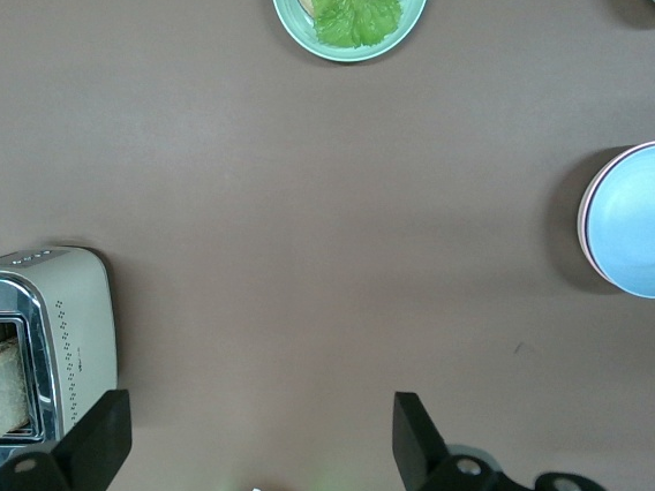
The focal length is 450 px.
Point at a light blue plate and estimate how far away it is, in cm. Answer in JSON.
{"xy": [620, 219], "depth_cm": 59.5}
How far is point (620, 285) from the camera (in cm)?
57.7
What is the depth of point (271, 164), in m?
0.62
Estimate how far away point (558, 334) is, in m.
0.65
